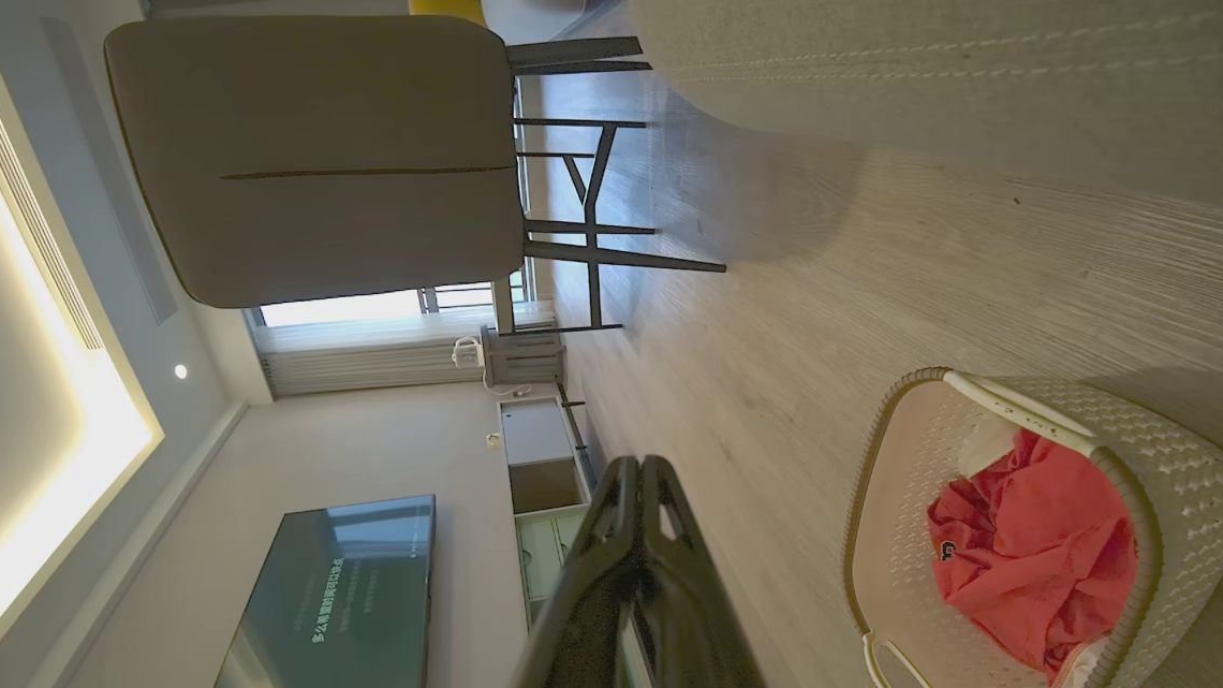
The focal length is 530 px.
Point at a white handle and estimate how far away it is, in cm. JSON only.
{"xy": [1002, 400], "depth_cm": 34.2}
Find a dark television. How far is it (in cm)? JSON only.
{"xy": [324, 667], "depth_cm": 191.1}
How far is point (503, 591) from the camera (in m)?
2.223
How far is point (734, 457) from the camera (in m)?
1.190
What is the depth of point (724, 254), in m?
1.125
